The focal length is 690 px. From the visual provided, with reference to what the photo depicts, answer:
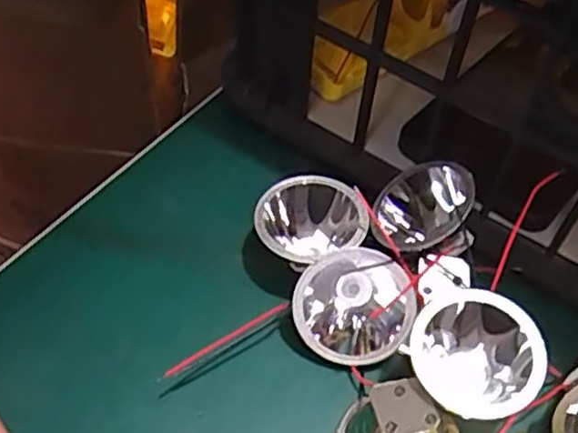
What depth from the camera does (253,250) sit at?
294mm

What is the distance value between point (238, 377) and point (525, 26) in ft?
0.531

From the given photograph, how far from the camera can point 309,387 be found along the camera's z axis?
0.867 feet

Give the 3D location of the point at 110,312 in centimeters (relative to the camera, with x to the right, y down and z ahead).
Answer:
(-7.0, 3.8, 27.7)

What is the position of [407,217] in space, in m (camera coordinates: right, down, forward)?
(0.049, 0.001, 0.287)

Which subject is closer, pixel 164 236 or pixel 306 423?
pixel 306 423

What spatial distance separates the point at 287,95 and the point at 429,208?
96mm

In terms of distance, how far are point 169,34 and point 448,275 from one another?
33.4 cm

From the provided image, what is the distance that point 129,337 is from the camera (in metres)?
0.270

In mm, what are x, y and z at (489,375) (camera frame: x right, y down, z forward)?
(72, 57, 247)

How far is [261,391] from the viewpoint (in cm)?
26.2

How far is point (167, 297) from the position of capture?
283mm

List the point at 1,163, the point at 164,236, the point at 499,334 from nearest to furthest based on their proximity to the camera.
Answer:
the point at 499,334, the point at 164,236, the point at 1,163

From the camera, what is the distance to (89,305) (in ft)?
0.916

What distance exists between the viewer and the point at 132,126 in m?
0.542

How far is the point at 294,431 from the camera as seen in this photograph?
0.831 feet

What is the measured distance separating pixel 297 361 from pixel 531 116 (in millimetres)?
128

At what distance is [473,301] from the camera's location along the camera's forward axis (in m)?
0.246

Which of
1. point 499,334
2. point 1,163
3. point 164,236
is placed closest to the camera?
point 499,334

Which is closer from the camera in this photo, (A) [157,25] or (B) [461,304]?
(B) [461,304]

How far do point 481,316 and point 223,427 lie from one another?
0.332ft

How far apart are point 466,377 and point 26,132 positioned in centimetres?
44.6

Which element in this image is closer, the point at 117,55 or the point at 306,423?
the point at 306,423
